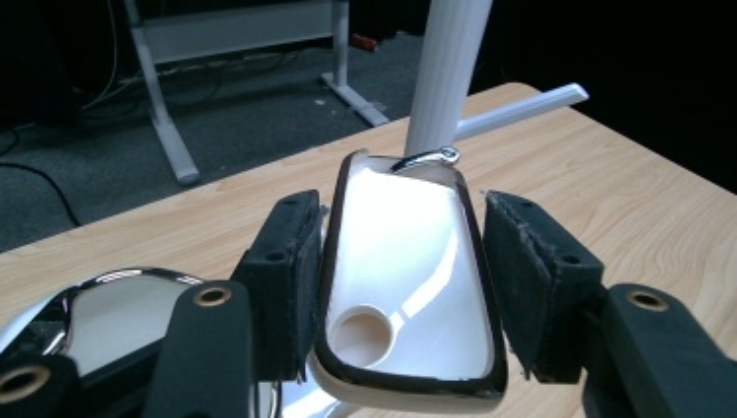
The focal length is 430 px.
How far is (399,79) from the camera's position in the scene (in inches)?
80.34

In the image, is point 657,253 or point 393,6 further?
point 393,6

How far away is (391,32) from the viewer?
2383 millimetres

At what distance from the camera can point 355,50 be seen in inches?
88.34

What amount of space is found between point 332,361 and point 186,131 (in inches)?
66.40

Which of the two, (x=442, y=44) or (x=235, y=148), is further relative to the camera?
(x=235, y=148)

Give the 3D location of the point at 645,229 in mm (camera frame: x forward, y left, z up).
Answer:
(423, -272, -20)

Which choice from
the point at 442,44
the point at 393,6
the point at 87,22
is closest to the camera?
the point at 442,44

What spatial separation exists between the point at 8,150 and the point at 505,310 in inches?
73.40

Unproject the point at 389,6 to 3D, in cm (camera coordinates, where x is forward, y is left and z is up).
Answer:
(227.3, -11.0, 108.9)

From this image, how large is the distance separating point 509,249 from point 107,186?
152.9 cm

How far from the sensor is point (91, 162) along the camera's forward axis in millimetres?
1421

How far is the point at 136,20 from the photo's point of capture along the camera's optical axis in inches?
51.03

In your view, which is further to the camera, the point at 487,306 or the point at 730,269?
the point at 730,269

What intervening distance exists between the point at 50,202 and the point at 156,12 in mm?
742

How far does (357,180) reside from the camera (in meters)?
0.108

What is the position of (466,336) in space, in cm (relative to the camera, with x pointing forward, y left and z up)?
(7.9, -1.8, -2.3)

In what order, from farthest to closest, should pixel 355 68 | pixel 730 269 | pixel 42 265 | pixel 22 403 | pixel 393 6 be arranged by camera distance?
pixel 393 6 > pixel 355 68 > pixel 730 269 > pixel 42 265 > pixel 22 403

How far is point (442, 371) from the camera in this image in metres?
0.074

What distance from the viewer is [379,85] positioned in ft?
6.495

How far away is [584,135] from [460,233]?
52.3 cm

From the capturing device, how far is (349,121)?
67.67 inches
